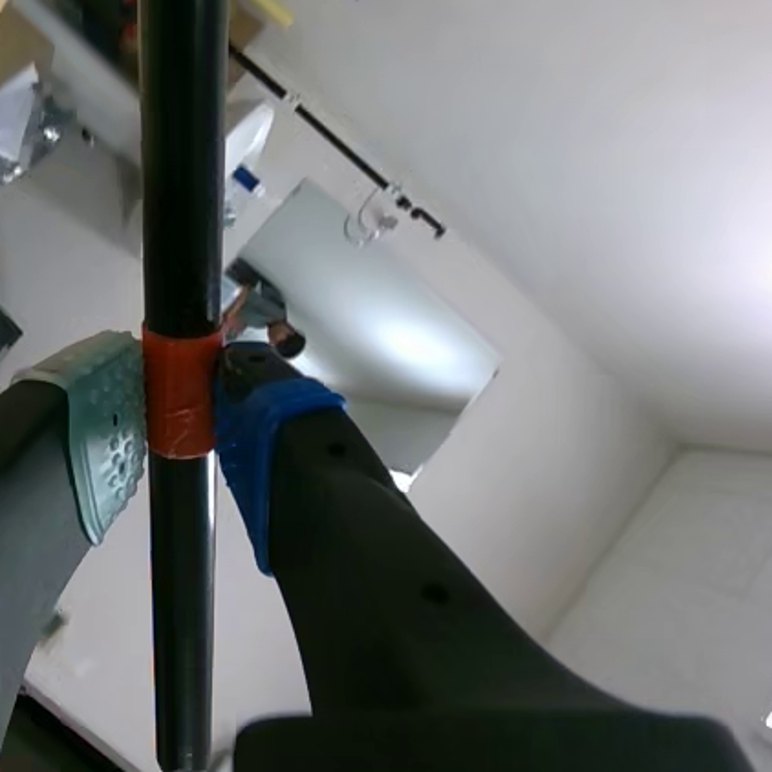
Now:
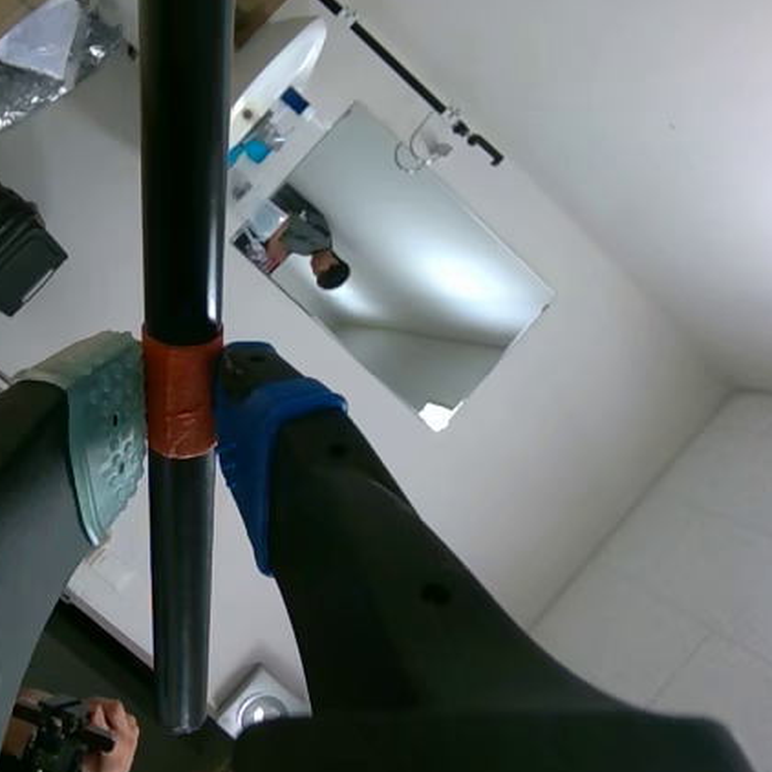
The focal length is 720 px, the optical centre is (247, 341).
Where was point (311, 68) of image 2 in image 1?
[261, 147]
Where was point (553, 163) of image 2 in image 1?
[494, 234]
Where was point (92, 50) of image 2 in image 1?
[46, 132]
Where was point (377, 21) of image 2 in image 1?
[320, 104]
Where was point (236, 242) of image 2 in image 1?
hidden
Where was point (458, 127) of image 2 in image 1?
[401, 201]
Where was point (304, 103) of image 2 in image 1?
[255, 180]
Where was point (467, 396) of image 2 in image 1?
[425, 461]
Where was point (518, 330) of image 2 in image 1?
[471, 395]
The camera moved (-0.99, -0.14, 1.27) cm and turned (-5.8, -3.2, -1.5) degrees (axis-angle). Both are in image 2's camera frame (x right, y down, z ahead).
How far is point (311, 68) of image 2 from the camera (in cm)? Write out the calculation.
Match in image 1: (261, 147)
Lens distortion: small
With the camera's turn undone = (261, 147) rotated by (5.8, 3.2, 1.5) degrees = (309, 67)
Disparity in x = 309 − 311 = -2 px, too small to triangulate
Depth by eye ≈ 215.8 cm
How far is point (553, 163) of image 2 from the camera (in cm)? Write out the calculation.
Match in image 1: (494, 234)
Lens distortion: small
With the camera's turn undone = (494, 234) rotated by (5.8, 3.2, 1.5) degrees = (549, 162)
Disparity in x = 549 − 553 = -4 px, too small to triangulate
Depth by eye ≈ 212.9 cm
